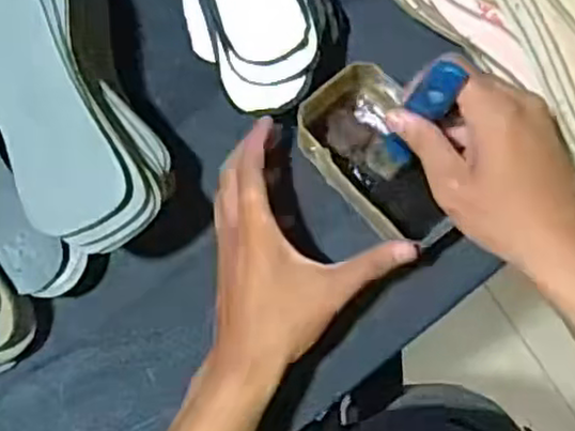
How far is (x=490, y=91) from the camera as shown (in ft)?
1.30

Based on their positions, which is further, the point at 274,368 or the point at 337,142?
the point at 337,142

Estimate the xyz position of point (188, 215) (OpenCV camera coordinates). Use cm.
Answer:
(-7.3, 0.0, 54.9)

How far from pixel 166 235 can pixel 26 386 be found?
0.472 ft

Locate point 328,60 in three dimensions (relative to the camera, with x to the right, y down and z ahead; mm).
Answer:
(30, -114, 539)

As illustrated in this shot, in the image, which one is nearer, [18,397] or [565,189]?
[565,189]

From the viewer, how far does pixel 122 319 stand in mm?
539

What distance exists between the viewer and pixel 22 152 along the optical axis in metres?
0.45

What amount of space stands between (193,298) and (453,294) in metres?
0.19

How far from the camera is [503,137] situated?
15.70 inches

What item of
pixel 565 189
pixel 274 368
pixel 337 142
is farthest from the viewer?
pixel 337 142

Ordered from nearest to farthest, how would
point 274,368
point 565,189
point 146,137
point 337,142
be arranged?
point 565,189, point 274,368, point 146,137, point 337,142

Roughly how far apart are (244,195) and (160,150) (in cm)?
6.5

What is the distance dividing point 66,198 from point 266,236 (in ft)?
0.41

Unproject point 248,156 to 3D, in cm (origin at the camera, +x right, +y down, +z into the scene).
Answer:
(-2.6, -3.9, 49.0)

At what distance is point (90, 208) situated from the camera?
0.44 meters

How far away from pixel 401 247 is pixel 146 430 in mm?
223

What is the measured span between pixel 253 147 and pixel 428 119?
4.73 inches

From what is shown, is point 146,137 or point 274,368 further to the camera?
point 146,137

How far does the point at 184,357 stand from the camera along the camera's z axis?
1.748ft

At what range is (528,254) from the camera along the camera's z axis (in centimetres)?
40.0

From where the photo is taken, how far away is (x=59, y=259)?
0.50 meters

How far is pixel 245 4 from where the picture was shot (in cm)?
49.7
